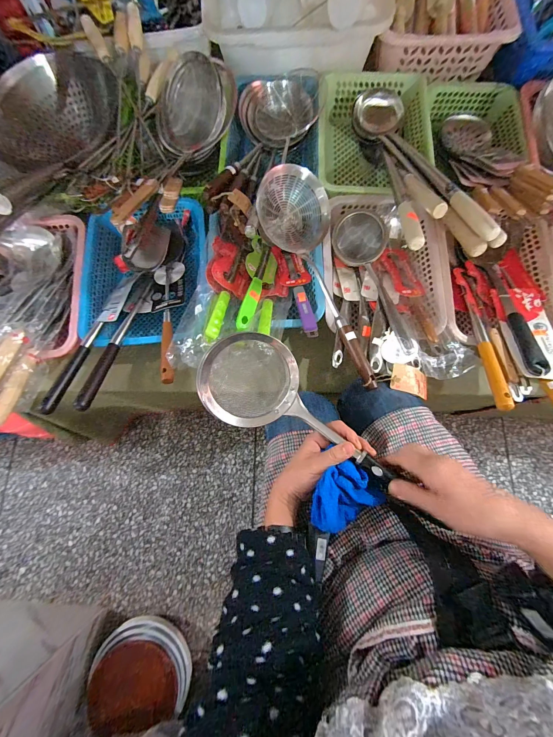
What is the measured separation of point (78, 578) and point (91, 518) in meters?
0.167

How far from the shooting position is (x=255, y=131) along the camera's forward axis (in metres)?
0.664

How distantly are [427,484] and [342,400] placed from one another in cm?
21.6

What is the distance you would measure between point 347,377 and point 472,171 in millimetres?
510

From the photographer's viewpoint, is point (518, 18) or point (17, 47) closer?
point (518, 18)

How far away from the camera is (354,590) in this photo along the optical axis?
342mm

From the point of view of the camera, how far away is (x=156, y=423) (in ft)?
3.229

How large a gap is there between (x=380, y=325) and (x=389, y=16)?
0.661m

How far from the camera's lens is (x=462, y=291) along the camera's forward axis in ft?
1.853

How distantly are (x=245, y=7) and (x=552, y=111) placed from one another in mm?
662

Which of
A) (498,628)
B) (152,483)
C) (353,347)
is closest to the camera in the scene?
(498,628)

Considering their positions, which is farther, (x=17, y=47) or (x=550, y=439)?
(x=550, y=439)

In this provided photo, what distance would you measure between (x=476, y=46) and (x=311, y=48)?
37.3cm

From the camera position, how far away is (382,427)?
0.432m

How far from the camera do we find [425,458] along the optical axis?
1.068 ft

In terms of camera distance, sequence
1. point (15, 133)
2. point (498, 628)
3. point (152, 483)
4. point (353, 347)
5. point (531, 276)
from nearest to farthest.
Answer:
1. point (498, 628)
2. point (353, 347)
3. point (531, 276)
4. point (15, 133)
5. point (152, 483)

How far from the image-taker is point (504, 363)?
0.472m

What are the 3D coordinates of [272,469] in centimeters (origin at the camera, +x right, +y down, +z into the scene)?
(-0.6, 15.5, 43.9)

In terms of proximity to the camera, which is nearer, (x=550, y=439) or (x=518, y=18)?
(x=518, y=18)

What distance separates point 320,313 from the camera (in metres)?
0.530

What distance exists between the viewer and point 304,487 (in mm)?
367

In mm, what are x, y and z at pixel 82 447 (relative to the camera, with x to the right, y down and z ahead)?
(-653, 267, 971)

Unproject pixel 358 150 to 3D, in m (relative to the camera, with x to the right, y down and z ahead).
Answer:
(0.202, -0.536, 0.708)
